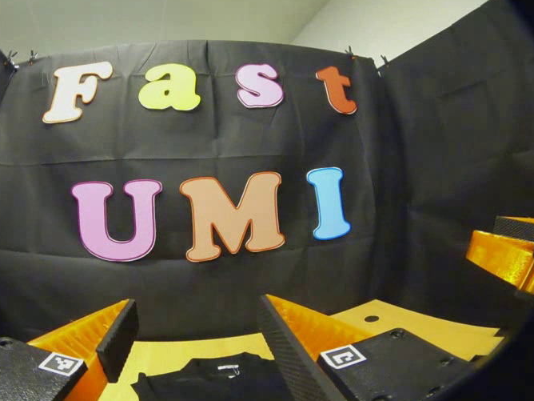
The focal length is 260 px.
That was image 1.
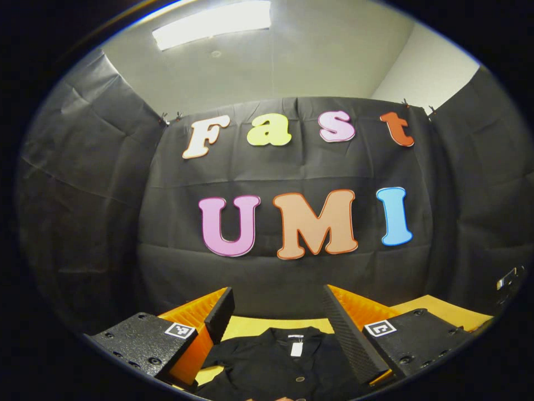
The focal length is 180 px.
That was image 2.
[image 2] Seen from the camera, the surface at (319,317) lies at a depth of 56.2 cm.
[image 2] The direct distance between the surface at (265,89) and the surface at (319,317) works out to 251.9 cm.
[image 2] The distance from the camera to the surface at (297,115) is 84.3 cm.
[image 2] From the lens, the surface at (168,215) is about 81.6 cm away.
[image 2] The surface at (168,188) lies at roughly 86.9 cm from the camera.
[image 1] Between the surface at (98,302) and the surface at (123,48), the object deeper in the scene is the surface at (123,48).
